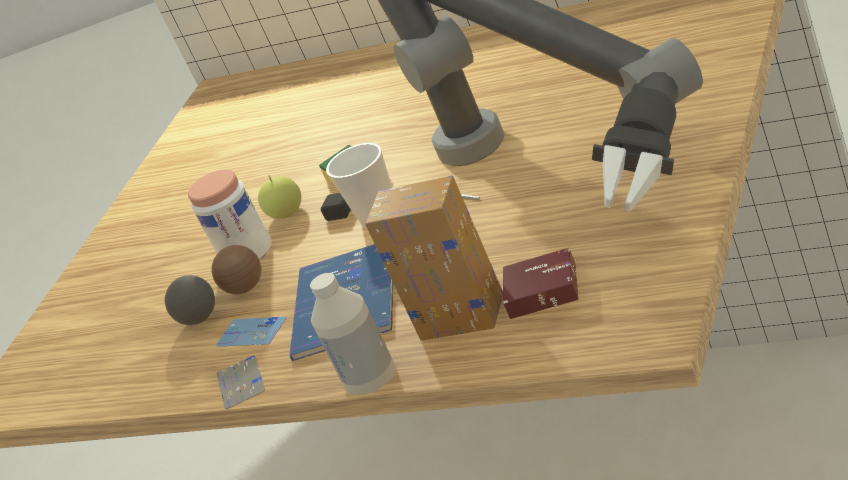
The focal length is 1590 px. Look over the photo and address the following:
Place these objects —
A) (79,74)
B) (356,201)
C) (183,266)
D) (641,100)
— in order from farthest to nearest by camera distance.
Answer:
(79,74) > (183,266) > (356,201) > (641,100)

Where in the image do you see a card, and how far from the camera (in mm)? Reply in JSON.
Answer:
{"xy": [240, 382], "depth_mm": 1975}

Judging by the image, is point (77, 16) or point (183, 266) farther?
point (77, 16)

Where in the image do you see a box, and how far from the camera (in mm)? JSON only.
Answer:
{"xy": [435, 258], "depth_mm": 1825}

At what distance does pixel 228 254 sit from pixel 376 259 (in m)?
0.202

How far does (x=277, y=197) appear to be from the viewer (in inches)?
88.31

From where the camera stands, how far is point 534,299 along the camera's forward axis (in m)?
1.855

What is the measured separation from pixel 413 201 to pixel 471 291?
0.126 m

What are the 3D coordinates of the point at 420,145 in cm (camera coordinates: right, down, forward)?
(-0.5, -13.7, 230.8)

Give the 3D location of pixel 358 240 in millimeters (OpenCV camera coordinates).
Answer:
(-88, 1, 2152)

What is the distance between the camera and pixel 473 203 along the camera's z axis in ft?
6.955

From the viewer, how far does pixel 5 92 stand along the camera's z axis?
5.256 m

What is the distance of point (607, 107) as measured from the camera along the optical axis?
2197 millimetres

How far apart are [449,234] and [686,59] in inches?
16.54

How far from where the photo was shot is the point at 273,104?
2612 millimetres

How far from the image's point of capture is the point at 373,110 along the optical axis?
8.063 ft

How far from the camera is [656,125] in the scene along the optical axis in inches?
74.92

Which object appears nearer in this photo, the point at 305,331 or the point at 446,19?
the point at 305,331

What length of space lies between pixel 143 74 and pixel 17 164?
19.34 inches
